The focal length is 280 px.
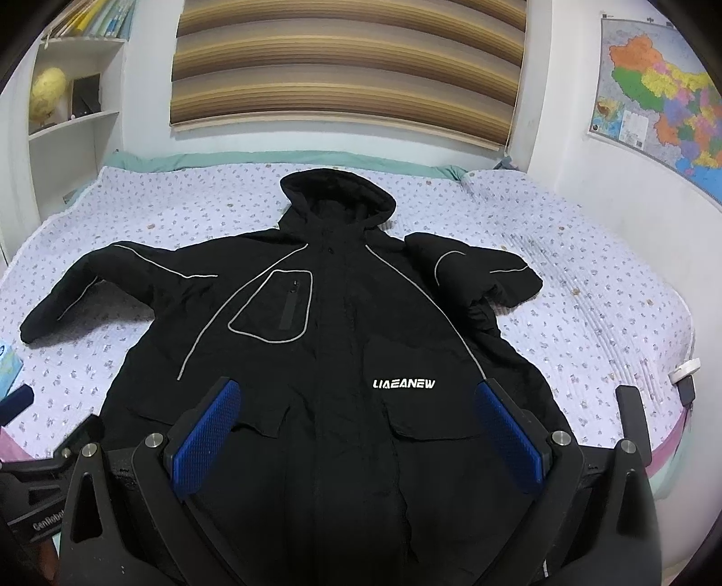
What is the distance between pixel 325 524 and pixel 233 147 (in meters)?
1.21

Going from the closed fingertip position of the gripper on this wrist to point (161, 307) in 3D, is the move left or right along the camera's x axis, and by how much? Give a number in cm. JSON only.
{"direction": "left", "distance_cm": 33.1}

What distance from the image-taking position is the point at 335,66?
75.0cm

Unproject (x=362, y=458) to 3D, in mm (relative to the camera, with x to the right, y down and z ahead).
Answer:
(3, 169, 268)

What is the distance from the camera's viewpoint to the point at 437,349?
16.64 inches

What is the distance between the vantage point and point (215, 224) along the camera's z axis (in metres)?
0.64

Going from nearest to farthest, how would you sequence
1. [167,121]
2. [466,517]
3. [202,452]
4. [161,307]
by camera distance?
[202,452], [466,517], [161,307], [167,121]

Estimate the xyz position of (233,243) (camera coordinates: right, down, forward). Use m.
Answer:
(-0.264, -0.125, 0.526)

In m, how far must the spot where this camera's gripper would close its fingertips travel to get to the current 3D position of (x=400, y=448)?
0.20

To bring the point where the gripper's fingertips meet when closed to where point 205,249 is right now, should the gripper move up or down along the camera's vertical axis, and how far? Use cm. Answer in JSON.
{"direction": "up", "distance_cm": 14.6}

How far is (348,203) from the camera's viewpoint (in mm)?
673

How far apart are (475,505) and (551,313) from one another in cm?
47.1

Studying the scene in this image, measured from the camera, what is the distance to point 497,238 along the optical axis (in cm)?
73.9

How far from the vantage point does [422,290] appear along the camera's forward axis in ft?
1.75

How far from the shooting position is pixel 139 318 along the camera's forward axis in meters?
0.39

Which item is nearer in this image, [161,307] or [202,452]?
[202,452]

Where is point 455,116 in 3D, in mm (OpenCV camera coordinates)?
(391, -763, 887)

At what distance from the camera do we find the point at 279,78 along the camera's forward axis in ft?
2.47

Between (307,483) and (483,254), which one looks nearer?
(307,483)

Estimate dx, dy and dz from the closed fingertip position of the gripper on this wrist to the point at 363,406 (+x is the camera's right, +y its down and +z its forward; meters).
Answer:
(0.002, 0.092, 0.197)

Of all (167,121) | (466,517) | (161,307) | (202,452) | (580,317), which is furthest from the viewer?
(167,121)

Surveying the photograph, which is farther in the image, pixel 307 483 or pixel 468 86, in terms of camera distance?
pixel 468 86

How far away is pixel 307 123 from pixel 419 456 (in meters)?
1.10

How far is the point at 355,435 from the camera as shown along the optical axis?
0.960 ft

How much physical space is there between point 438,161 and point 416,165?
0.10m

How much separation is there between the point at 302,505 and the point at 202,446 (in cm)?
20.9

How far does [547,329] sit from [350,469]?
0.49 metres
